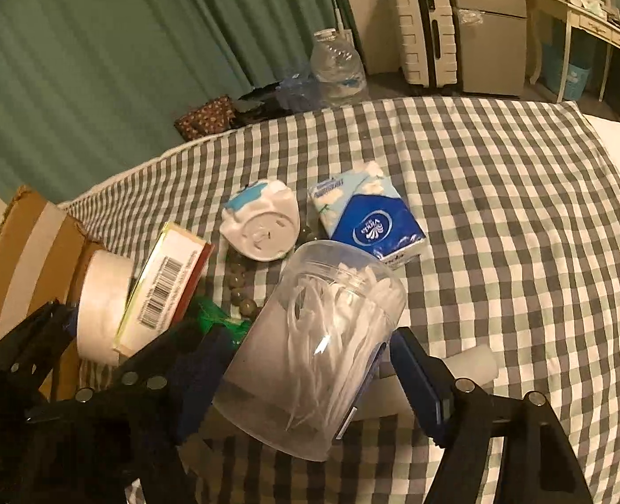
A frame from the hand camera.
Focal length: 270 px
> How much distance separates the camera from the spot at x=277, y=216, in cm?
Depth: 15.8 cm.
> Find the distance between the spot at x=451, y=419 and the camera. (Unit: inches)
2.4 in.
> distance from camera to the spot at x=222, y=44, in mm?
It's 1332 mm away.
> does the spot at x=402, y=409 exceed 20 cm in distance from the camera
no
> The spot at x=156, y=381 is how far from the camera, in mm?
The depth is 64 mm.
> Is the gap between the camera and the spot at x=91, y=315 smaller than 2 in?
no
